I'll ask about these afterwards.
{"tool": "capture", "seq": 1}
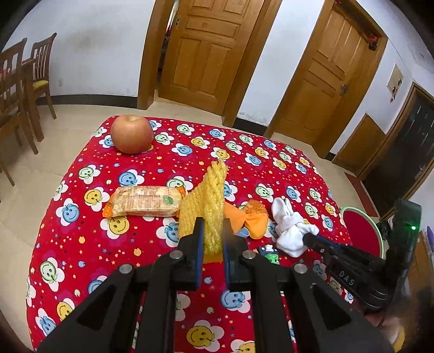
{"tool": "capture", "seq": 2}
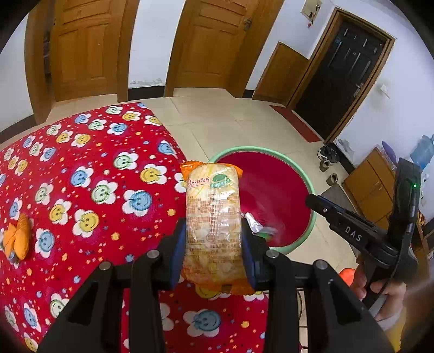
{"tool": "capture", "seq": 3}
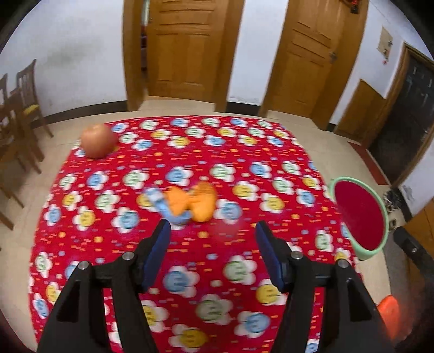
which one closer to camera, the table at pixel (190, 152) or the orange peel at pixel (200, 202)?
The orange peel
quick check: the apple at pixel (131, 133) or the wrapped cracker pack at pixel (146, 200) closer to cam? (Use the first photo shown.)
The wrapped cracker pack
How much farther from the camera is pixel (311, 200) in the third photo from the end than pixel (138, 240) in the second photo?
5.9 inches
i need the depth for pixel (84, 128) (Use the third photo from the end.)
41.1 inches
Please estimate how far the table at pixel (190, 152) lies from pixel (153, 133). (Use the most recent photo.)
4.1 inches
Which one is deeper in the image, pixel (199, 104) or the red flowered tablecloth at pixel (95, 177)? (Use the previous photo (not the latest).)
Pixel (199, 104)
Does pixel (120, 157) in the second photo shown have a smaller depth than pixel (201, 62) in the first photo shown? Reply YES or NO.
YES
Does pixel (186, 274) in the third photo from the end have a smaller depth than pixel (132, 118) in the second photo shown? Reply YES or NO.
YES
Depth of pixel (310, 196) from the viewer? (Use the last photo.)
10.6 inches
